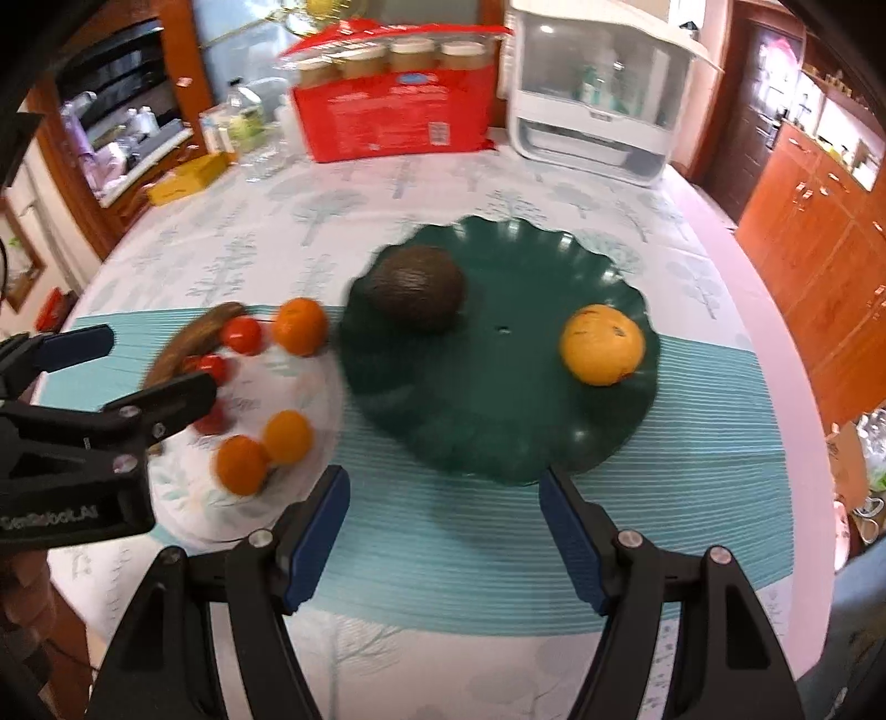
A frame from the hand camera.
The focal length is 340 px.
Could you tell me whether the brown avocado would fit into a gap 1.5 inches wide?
no

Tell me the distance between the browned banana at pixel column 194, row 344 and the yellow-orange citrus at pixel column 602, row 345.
approx. 12.3 inches

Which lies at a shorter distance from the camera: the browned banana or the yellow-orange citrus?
the yellow-orange citrus

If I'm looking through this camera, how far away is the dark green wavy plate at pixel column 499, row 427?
approx. 8.2 inches

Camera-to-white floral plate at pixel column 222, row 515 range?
approx. 7.3 inches

